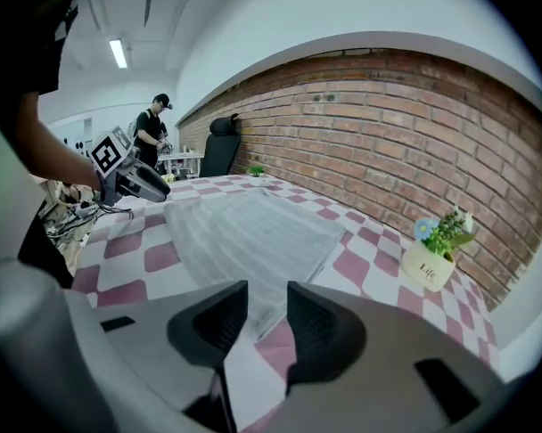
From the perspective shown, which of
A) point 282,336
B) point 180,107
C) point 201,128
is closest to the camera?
point 282,336

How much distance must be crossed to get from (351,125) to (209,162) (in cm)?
108.7

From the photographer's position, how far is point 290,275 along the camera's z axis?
0.20 meters

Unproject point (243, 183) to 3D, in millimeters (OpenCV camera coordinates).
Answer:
(-126, -155, 607)

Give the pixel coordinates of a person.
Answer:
(152,126)

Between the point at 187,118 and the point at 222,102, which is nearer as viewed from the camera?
the point at 222,102

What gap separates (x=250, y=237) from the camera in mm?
272

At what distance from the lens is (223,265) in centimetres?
20.0

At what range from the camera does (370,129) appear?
38.5 cm

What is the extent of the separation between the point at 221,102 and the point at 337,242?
159.9cm

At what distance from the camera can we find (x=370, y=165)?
0.43 metres

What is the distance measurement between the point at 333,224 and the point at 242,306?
1.166 ft

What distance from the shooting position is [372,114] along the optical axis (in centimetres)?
36.0

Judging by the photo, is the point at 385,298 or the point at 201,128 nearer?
the point at 385,298

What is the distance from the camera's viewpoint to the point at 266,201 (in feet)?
1.47

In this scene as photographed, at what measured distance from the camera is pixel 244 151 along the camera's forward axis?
97.7 centimetres

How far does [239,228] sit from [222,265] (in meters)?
0.11

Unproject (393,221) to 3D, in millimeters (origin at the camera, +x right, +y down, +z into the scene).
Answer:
(461, 18, 404)
